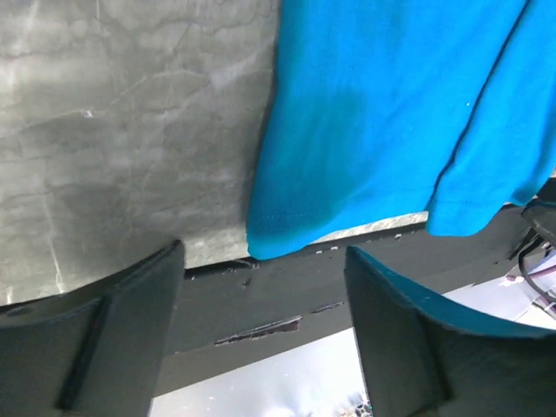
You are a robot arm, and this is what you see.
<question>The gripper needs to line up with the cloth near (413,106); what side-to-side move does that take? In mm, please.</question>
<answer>Something like 64 mm right.</answer>
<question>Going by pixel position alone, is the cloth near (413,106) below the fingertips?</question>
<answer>No.</answer>
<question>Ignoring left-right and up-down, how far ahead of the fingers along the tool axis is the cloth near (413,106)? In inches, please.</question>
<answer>The cloth near (413,106): 2 in.</answer>
